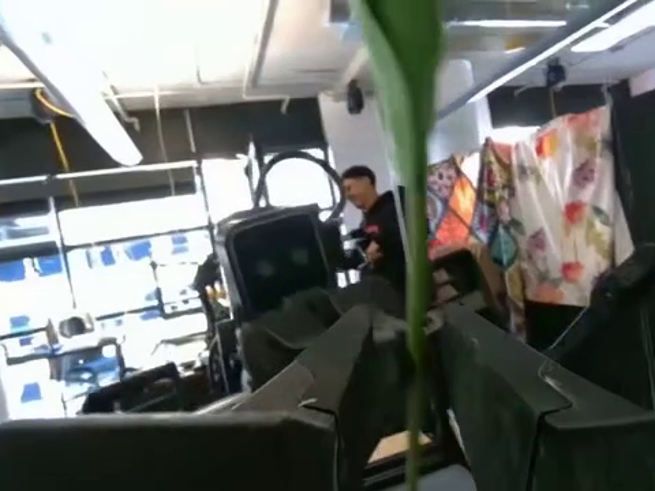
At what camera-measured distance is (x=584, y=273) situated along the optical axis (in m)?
2.439

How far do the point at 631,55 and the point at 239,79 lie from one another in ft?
13.218

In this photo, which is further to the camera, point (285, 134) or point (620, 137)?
point (285, 134)

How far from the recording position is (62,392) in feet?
11.738

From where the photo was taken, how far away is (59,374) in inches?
141.35

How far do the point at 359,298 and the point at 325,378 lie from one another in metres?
0.145

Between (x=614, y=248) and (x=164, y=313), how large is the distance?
3.564m

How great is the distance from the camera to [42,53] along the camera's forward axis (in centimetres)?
226.6

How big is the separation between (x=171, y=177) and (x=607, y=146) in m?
3.757

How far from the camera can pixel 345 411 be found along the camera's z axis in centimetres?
6.6

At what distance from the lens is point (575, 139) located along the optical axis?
2.331 m

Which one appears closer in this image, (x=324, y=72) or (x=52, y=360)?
(x=52, y=360)

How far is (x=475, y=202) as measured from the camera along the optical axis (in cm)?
320.6

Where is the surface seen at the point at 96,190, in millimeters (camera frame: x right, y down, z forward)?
(-2139, -514, 4297)

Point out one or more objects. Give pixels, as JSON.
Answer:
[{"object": "stem", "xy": [416, 328]}]

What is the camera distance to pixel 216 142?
4.626 metres

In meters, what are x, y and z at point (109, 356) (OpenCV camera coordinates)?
(-1.749, 0.899, 3.709)
